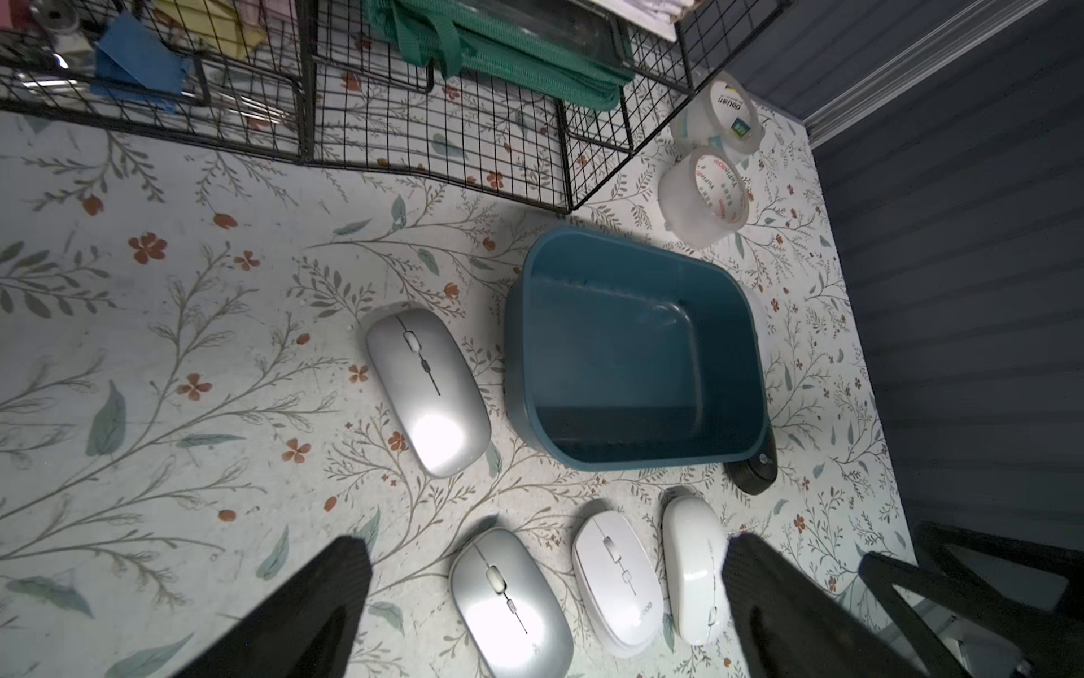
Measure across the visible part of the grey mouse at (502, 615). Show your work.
Actual size ≈ 5.7 cm
Opposite edges: (470, 632), (551, 590)
Size in pixels = √((551 − 470)² + (632 − 590)²) = 91 px
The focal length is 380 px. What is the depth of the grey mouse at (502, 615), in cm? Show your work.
Distance from the camera = focal length × actual size ÷ size in pixels = 380 × 5.7 ÷ 91 = 23.8 cm
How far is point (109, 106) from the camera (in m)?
0.219
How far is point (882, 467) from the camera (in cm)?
54.0
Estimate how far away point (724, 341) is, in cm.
37.9
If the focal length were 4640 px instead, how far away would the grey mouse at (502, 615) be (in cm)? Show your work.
Distance from the camera = focal length × actual size ÷ size in pixels = 4640 × 5.7 ÷ 91 = 290.6 cm
